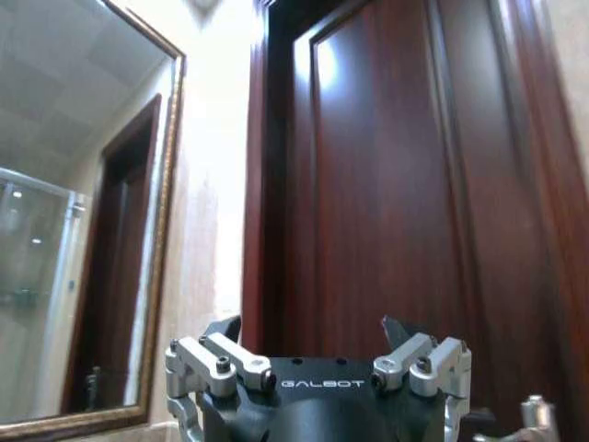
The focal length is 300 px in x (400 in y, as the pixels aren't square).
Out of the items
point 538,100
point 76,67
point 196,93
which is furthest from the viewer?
point 76,67

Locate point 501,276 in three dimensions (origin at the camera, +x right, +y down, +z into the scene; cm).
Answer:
(41.8, 7.8, 60.8)

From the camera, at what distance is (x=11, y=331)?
7.126ft

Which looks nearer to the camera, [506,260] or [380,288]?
[506,260]

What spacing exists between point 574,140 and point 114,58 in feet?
6.503

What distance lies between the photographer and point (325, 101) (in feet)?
3.365

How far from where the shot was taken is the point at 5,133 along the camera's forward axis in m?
2.032

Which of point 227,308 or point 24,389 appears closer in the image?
point 227,308

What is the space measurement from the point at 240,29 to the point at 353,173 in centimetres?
75.2

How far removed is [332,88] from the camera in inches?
39.96

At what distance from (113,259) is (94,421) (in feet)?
3.702

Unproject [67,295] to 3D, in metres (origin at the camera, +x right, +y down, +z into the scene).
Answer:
(-1.503, 0.340, 1.939)

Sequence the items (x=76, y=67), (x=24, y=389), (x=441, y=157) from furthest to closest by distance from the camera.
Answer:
(x=24, y=389)
(x=76, y=67)
(x=441, y=157)

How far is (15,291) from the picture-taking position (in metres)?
2.141

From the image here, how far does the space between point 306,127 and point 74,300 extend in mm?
1777

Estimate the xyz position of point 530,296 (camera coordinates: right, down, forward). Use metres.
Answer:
(0.448, 0.101, 0.569)

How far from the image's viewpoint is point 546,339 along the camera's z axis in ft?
1.773

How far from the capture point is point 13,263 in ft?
6.698

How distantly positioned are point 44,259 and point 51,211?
0.920 ft

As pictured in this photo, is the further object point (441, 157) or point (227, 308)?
point (227, 308)

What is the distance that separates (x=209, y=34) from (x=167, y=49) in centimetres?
25.5

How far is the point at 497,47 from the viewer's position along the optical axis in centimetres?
67.8

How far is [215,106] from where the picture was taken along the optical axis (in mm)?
1279
